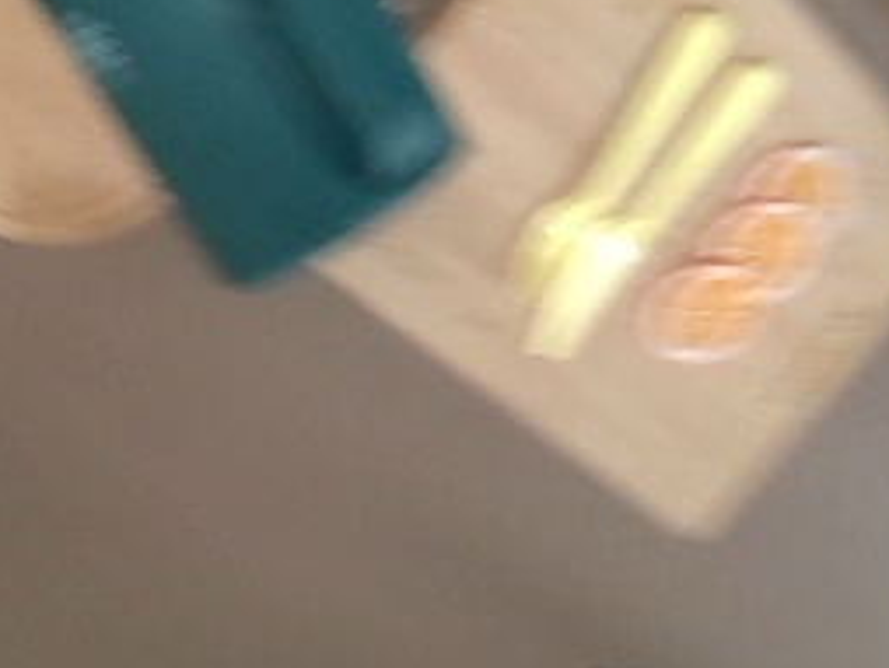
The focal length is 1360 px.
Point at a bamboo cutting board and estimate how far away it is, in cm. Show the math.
Position in the image: (561, 12)
Edges: (481, 387), (798, 0)
Size in the image = √((798 − 481)² + (387 − 0)²) = 500 px
True size ≈ 24.1 cm
Depth = focal length × true size / size in the image = 1360 × 24.1 / 500 = 65.6 cm
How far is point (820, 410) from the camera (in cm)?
76.3
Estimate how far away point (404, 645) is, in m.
0.729
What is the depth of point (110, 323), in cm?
60.8
